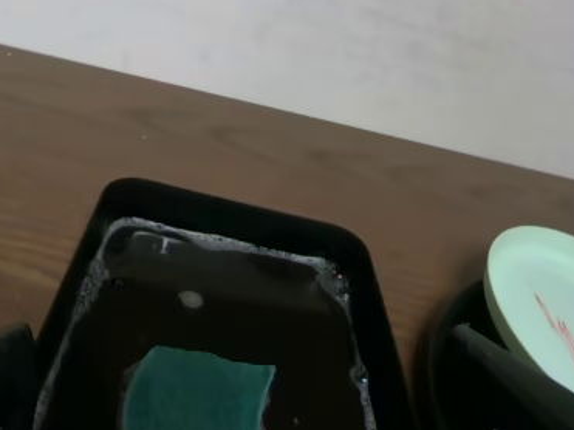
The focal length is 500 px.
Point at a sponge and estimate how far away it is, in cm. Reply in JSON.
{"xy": [197, 402], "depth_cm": 25.4}
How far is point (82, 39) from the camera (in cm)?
54.5
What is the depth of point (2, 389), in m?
0.082
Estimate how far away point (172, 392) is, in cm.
25.5
